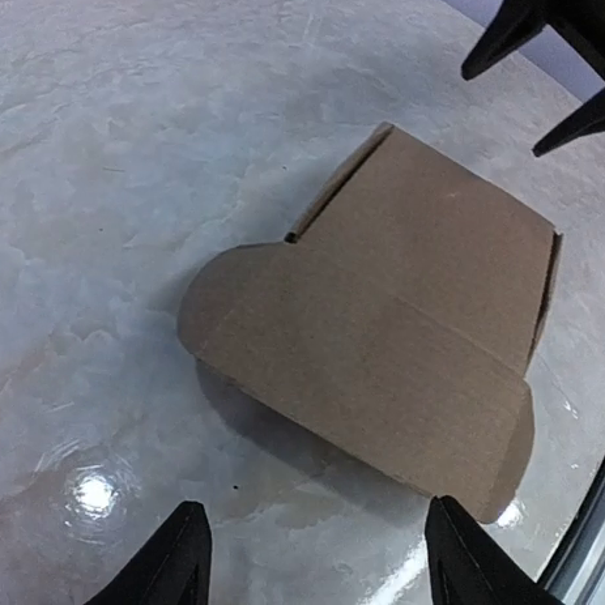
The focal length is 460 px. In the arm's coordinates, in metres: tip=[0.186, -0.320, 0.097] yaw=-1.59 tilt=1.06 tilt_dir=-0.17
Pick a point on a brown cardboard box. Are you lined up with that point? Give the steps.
Brown cardboard box: at (383, 327)
Spot straight below the gripper: (259, 540)
Error right in the image ~ 0.033 m
Error up in the image ~ 0.069 m
Image right, in the arm's axes = (cos(yaw), sin(yaw)) = (cos(-1.59), sin(-1.59)) = (-0.019, -1.000)
Image up, in the arm's axes = (-sin(yaw), cos(yaw)) = (1.000, -0.019)
Move = error right * image right + error up * image up = 0.033 * (-0.019, -1.000) + 0.069 * (1.000, -0.019) = (0.068, -0.034) m
Target = tip + move = (0.186, -0.320) + (0.068, -0.034) = (0.254, -0.354) m
Distance to move = sqrt(0.068**2 + (-0.034)**2) = 0.076 m
Lined up (within 0.02 m)? 0.076 >= 0.02, so no
